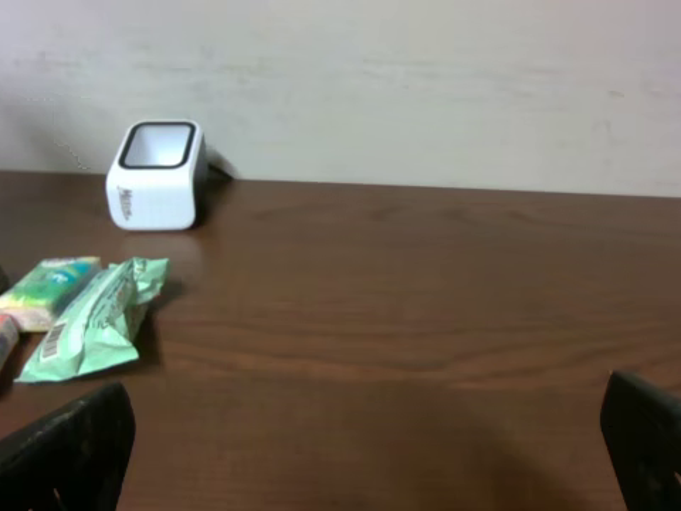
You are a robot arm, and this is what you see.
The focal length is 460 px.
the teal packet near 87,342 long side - 0.11 m
